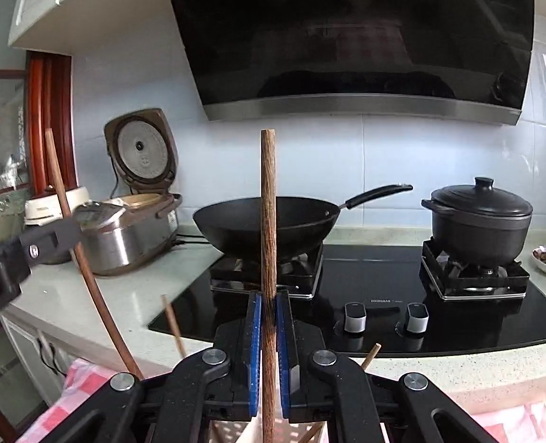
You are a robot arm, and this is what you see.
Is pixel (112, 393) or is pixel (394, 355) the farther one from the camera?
pixel (394, 355)
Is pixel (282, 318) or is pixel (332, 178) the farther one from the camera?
pixel (332, 178)
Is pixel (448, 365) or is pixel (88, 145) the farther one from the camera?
pixel (88, 145)
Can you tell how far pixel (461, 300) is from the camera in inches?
18.3
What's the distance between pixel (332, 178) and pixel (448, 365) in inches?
24.4
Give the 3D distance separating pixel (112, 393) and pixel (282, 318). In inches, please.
2.5
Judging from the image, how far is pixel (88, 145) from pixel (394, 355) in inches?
50.3
